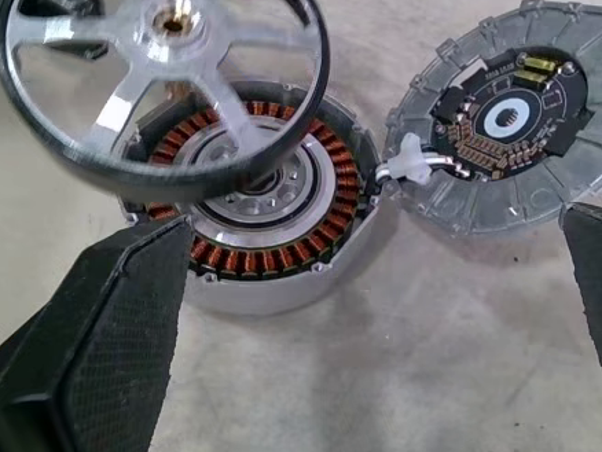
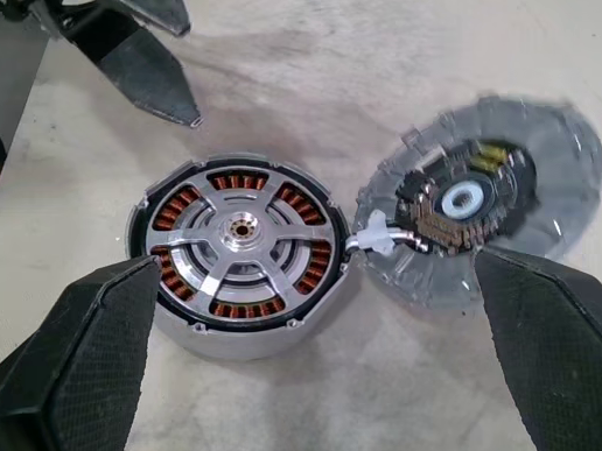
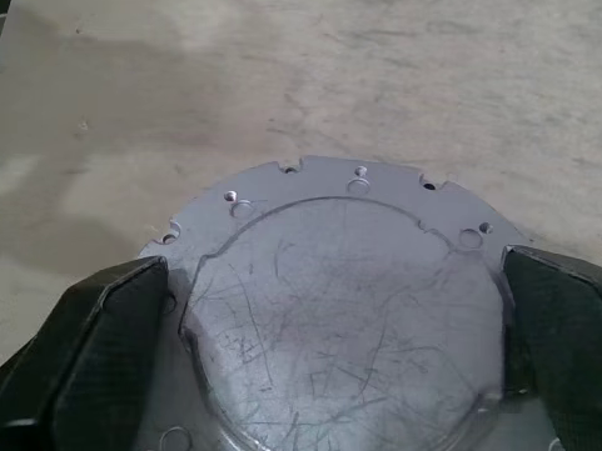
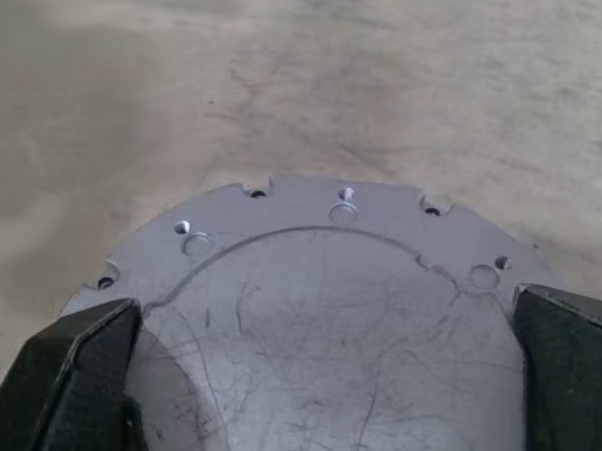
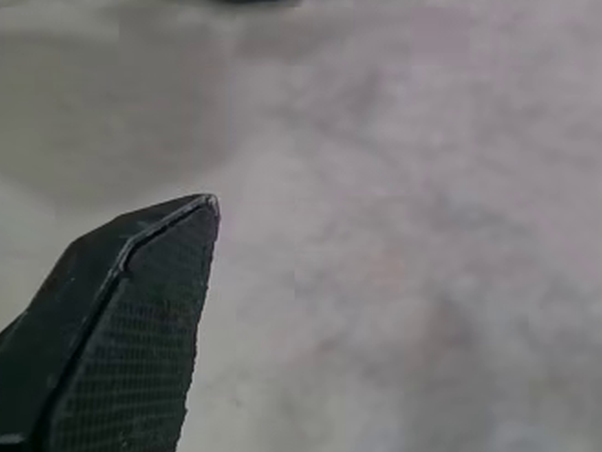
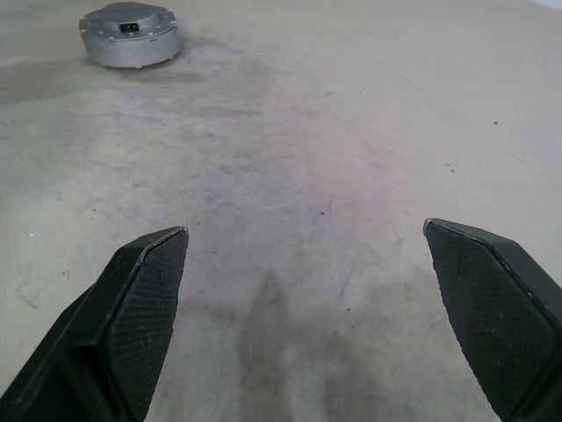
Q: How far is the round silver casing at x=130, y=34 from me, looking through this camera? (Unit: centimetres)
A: 30 cm.
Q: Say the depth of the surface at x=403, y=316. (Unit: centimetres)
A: 15 cm.
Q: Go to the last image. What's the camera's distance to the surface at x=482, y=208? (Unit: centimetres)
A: 19 cm.
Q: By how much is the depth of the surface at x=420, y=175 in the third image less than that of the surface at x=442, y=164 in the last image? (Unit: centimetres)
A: 11 cm.
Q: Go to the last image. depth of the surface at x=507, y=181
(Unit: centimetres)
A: 21 cm.
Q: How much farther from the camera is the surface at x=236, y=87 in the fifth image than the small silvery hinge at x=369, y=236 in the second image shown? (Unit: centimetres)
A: 9 cm.
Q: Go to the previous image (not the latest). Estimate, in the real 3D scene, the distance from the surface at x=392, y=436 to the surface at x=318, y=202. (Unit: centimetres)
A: 8 cm.
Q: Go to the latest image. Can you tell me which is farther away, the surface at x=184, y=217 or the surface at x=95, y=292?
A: The surface at x=184, y=217.
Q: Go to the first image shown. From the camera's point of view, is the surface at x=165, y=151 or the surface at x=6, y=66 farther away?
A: The surface at x=165, y=151.
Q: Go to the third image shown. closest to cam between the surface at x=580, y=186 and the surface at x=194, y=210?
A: The surface at x=194, y=210.
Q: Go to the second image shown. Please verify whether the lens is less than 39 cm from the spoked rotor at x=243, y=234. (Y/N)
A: Y.
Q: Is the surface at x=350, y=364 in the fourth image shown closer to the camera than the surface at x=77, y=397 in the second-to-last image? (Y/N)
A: N.
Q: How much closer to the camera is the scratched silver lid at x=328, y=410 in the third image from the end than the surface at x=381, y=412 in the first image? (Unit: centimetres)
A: 8 cm.
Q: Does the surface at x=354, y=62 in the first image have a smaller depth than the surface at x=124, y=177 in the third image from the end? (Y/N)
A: N.
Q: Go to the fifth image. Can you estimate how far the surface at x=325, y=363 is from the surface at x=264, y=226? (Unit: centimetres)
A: 5 cm.
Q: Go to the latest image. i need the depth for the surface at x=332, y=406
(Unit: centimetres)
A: 12 cm.
